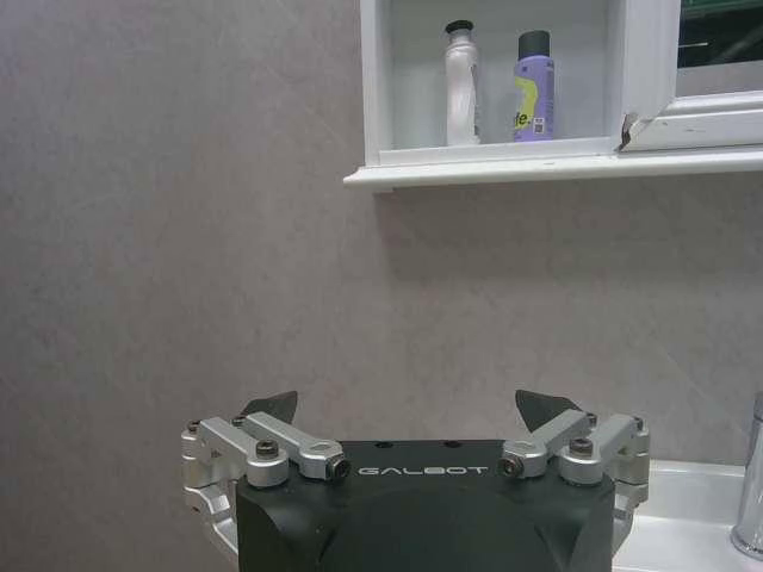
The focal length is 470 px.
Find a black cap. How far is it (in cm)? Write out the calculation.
Pixel: (533, 42)
Edge pixels: (519, 44), (550, 44)
Size in the image = 550 − 519 = 31 px
True size ≈ 3.3 cm
Depth = focal length × true size / size in the image = 470 × 3.3 / 31 = 50.0 cm
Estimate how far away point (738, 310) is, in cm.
55.8
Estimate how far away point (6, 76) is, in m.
0.761
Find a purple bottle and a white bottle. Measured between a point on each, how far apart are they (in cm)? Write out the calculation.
Purple bottle: pixel (533, 72), depth ≈ 50.6 cm
White bottle: pixel (461, 56), depth ≈ 53.9 cm
Offset across the image ≈ 8.0 cm
Depth offset = 53.9 − 50.6 = 3.3 cm
Total distance = √(offset across the image² + depth offset²) = √(8.0² + 3.3²) = 8.7 cm
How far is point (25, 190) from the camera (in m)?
0.784
